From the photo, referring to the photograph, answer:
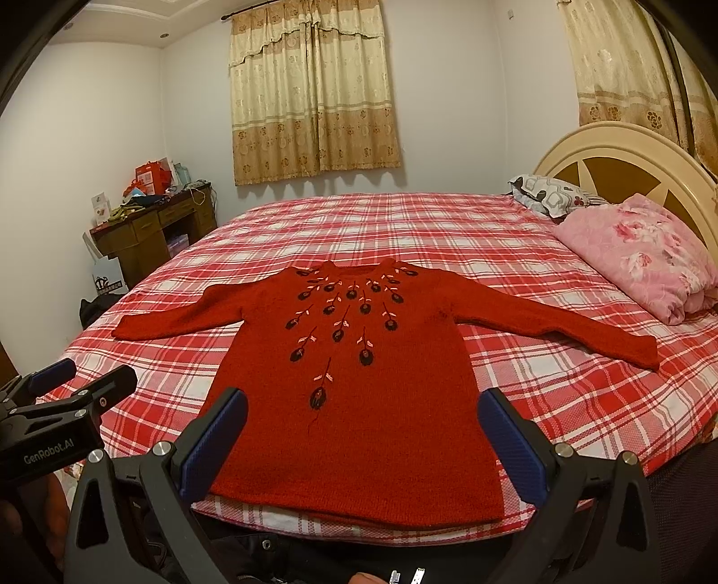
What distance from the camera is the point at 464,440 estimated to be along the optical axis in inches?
9.96

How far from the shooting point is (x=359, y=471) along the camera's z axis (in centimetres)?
24.0

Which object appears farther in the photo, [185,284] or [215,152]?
[215,152]

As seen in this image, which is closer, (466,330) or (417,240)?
(466,330)

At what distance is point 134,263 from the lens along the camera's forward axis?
1475mm

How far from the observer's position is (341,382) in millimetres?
340

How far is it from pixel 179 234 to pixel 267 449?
249.3cm

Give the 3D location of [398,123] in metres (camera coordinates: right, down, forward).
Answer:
(0.303, -1.560, 1.928)

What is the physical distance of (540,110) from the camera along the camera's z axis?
1212 millimetres

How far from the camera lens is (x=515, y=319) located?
15.91 inches

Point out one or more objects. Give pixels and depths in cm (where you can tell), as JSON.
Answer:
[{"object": "red-and-white plaid bed", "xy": [560, 395], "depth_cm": 26.5}, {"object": "folded pink quilt", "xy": [641, 260]}, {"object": "cream headboard", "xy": [628, 157]}, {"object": "red knitted sweater", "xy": [359, 373], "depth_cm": 35.0}]

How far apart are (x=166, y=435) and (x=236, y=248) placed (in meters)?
0.695

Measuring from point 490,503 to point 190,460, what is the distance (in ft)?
0.826

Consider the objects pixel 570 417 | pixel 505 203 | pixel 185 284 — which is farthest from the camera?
pixel 505 203

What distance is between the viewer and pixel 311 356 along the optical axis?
1.262 feet

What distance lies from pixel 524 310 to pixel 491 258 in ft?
0.806

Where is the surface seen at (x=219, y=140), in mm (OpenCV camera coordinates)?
(-1381, -1627, 2037)

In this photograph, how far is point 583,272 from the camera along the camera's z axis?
0.546m
